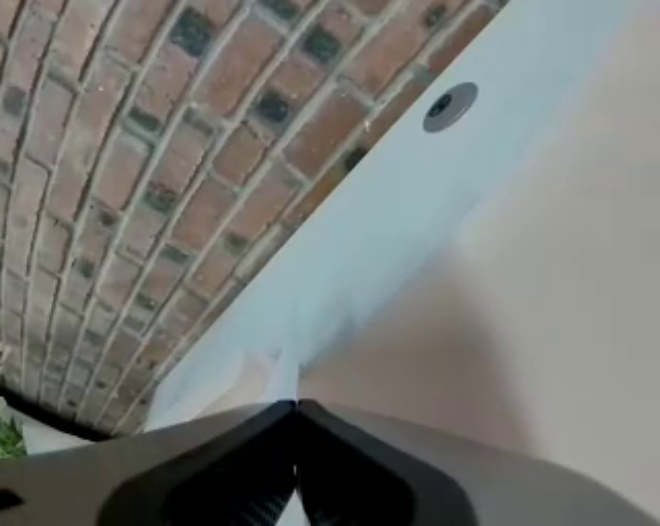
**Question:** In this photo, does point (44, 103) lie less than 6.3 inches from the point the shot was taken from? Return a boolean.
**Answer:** False

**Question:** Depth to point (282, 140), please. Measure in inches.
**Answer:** 14 inches

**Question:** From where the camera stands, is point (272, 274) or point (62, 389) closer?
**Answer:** Point (272, 274)

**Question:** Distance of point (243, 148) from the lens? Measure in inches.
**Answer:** 14 inches

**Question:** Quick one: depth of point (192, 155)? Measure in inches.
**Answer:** 13 inches

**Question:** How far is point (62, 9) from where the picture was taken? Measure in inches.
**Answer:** 8 inches

